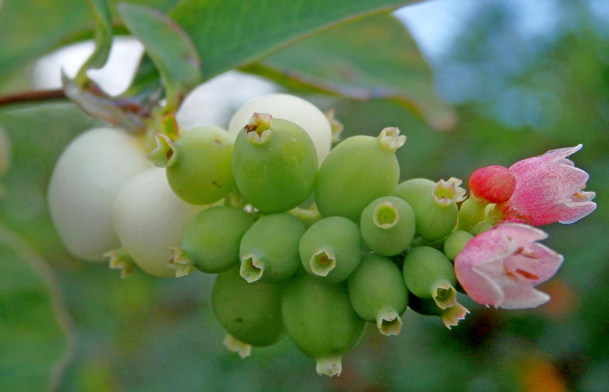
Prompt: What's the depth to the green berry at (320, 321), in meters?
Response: I'd estimate 0.064m.

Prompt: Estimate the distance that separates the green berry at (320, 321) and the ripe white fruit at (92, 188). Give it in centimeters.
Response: Approximately 2.7cm.

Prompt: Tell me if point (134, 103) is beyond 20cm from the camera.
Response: No

